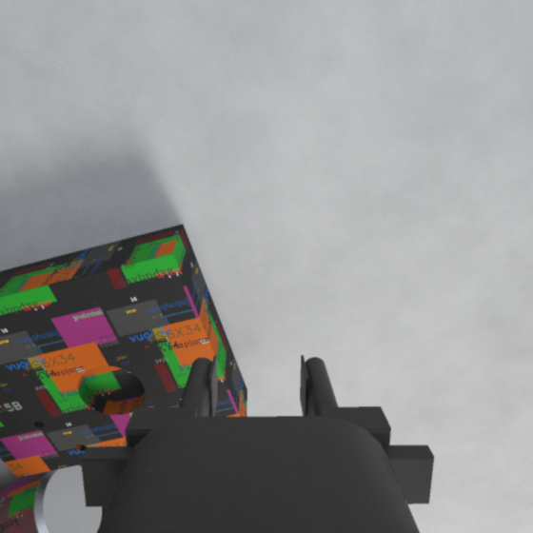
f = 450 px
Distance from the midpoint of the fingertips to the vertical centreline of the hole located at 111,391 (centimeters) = 14.2
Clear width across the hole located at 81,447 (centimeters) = 0.8
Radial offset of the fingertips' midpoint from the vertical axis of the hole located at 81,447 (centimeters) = 20.4
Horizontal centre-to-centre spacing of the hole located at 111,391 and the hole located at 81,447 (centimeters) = 6.4
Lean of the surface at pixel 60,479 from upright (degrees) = 0
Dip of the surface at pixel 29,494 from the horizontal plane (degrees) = 79
